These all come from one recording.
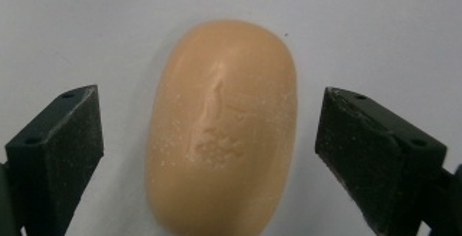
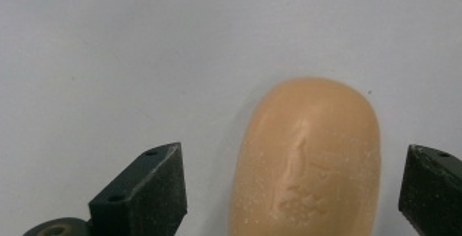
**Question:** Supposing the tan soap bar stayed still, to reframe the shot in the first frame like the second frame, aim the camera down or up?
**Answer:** up

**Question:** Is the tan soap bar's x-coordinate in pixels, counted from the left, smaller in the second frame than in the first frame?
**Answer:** no

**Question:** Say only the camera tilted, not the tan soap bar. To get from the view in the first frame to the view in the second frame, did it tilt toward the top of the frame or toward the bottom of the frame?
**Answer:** toward the top of the frame

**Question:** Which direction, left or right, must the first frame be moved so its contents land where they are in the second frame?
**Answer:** right

